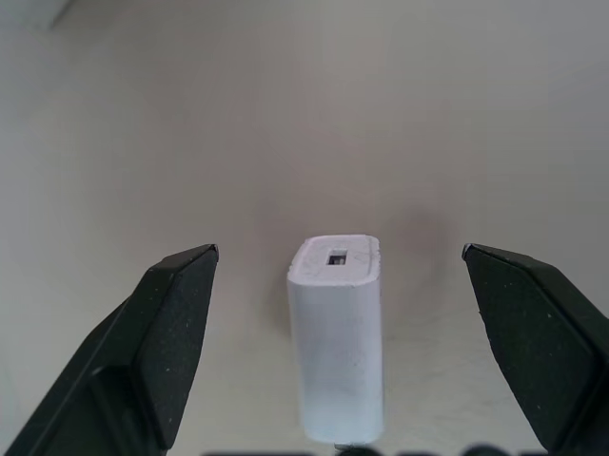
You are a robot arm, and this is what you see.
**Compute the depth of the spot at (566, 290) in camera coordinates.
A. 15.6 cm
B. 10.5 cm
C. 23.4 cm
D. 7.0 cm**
D.

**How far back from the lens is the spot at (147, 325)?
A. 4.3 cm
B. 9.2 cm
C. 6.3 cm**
C.

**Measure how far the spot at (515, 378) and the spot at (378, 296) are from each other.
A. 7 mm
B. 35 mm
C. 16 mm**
B.

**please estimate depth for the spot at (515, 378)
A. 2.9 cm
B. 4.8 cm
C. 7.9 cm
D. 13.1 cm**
C.

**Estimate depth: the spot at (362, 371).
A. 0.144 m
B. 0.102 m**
B.

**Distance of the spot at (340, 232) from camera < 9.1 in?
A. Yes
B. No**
A.

